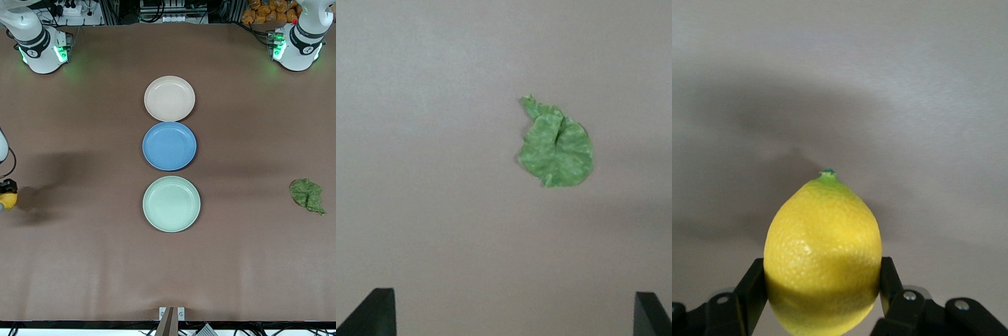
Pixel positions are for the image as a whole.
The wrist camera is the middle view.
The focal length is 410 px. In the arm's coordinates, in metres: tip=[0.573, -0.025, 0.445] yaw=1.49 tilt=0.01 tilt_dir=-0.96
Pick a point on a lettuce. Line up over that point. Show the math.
Lettuce: at (556, 144)
Spot straight below the gripper: (538, 171)
Gap right in the image ~ 0.028 m
Gap up in the image ~ 0.040 m
Image right, in the arm's axes = (cos(yaw), sin(yaw)) = (cos(1.49), sin(1.49)) = (0.081, 0.997)
Image up, in the arm's axes = (-sin(yaw), cos(yaw)) = (-0.997, 0.081)
Move = gap right * image right + gap up * image up = 0.028 * (0.081, 0.997) + 0.040 * (-0.997, 0.081) = (-0.038, 0.031) m
Goal = tip + move = (0.573, -0.025) + (-0.038, 0.031) = (0.535, 0.006) m
Distance to move = sqrt((-0.038)**2 + 0.031**2) = 0.049 m
Lined up before the move (within 0.02 m)? 0.049 >= 0.02, so no
